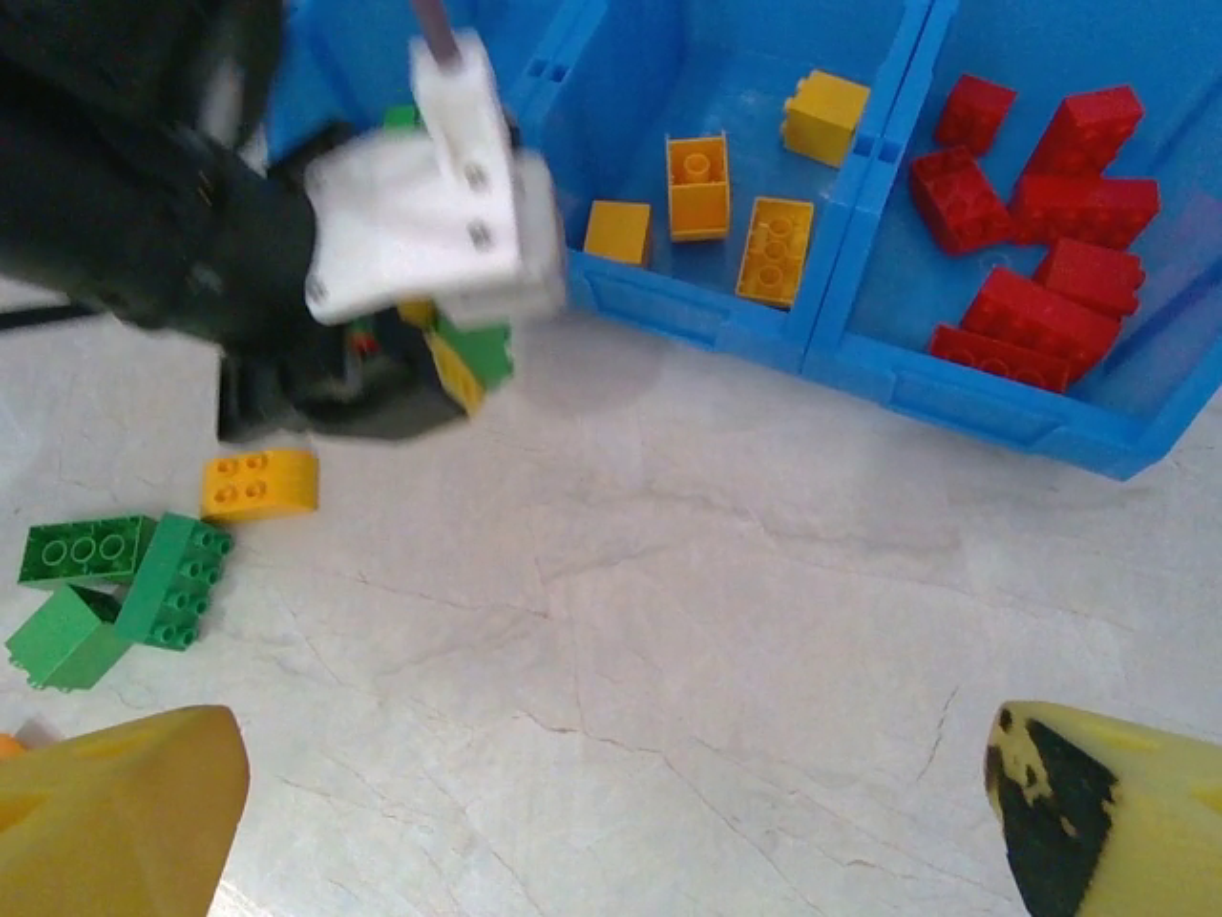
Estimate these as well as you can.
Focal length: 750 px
Q: right or left: where does the green brick at pixel (167,600) have to go to get to the blue bin at pixel (1117,421)?
A: right
Q: Pick the green brick at pixel (167,600) as your reference: is the yellow brick at pixel (825,109) to the left or to the right in the frame?
A: right
Q: Compared to the yellow brick at pixel (825,109), is the green brick at pixel (167,600) down or up on screen?
A: down
Q: Is the orange lego at pixel (260,486) to the left or right of the yellow brick at pixel (825,109) in the image?
A: left
Q: Do you think the green brick at pixel (167,600) is too wide for the gripper fingers if they open to 0.8 in? Reply YES or NO.
A: YES
Q: With respect to the image's vertical axis, is the yellow brick at pixel (825,109) displaced down or up from the orange lego at pixel (260,486)?
A: up
